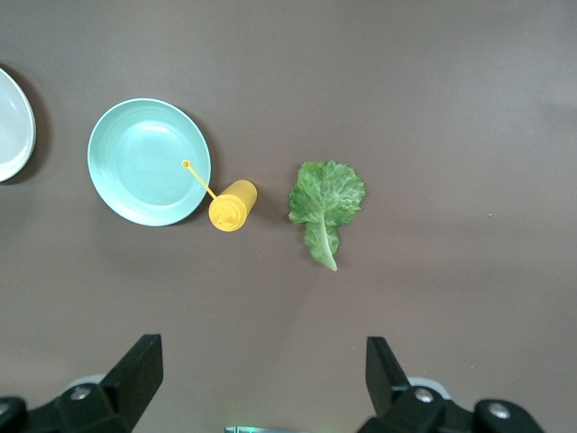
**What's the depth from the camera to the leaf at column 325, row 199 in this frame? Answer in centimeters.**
It's about 54.7 cm away.

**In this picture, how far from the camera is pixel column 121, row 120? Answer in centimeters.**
54.1 cm from the camera.

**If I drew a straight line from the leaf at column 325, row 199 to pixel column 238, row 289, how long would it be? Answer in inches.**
Around 8.7 in.

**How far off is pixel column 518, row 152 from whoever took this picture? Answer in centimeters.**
It's 53.1 cm away.

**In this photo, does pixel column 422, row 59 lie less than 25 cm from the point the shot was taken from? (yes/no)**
no

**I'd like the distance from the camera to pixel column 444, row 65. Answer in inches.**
Somewhere near 20.0 in.

